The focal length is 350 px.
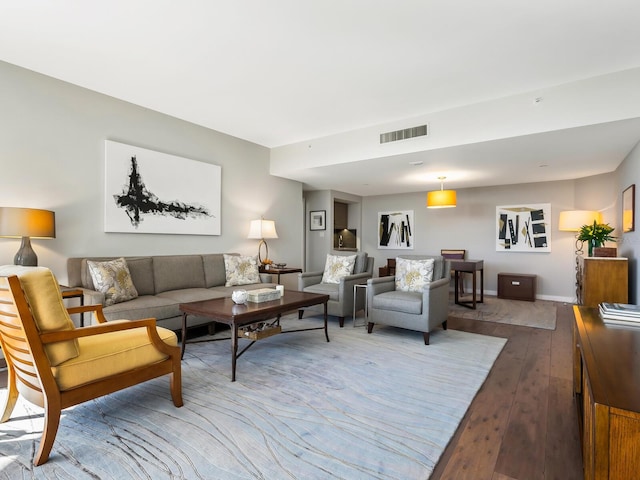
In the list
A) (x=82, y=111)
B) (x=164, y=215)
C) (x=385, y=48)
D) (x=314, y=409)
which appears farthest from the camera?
(x=164, y=215)

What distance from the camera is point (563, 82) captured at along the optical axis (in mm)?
3312

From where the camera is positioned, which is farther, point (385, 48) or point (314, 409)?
point (385, 48)

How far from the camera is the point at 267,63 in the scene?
3.05 m

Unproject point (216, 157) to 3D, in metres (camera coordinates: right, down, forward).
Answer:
(-1.49, -1.18, 4.96)

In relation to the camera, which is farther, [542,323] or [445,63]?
[542,323]

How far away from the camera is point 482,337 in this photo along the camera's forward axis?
3.87 m

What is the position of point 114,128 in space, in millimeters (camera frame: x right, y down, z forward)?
(-2303, -1250, 3875)

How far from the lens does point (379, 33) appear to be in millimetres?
2635

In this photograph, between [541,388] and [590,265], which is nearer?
[541,388]

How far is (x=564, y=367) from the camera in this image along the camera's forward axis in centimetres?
293

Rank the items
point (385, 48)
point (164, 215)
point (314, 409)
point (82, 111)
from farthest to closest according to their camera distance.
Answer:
point (164, 215) → point (82, 111) → point (385, 48) → point (314, 409)

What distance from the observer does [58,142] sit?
3441mm

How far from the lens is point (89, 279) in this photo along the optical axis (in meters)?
3.37

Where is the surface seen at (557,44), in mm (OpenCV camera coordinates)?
(1857, -1529, 2703)

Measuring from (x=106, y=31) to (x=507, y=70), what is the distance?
10.9 feet

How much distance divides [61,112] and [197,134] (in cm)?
157

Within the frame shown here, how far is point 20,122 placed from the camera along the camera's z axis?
3.19 meters

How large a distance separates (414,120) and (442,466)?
3.70m

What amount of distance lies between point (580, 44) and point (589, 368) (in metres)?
2.70

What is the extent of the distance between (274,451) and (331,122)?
3.80 m

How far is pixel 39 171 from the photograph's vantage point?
131 inches

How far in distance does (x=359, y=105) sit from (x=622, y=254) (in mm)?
4046
